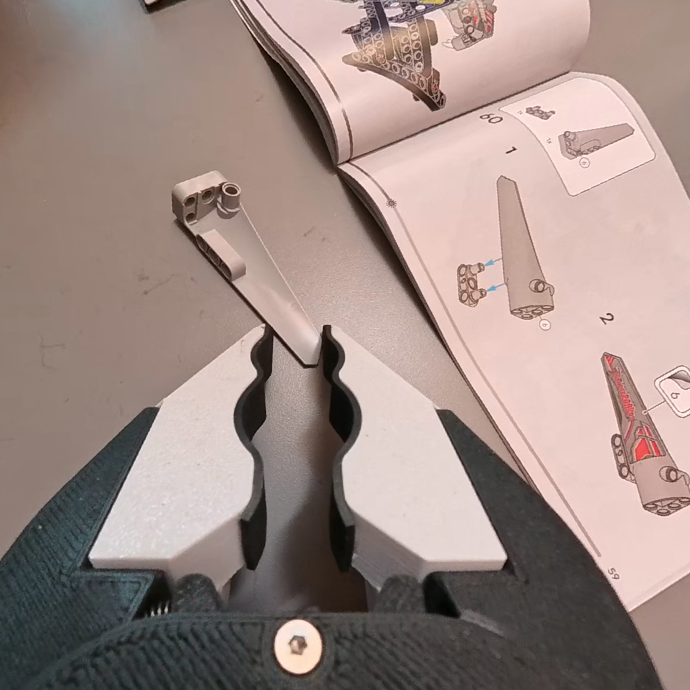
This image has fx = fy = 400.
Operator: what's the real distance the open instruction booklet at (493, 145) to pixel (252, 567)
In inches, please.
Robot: It's about 7.2 inches.
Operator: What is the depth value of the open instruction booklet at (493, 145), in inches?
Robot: Estimated at 7.2 inches.
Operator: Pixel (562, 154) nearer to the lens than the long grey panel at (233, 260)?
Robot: no
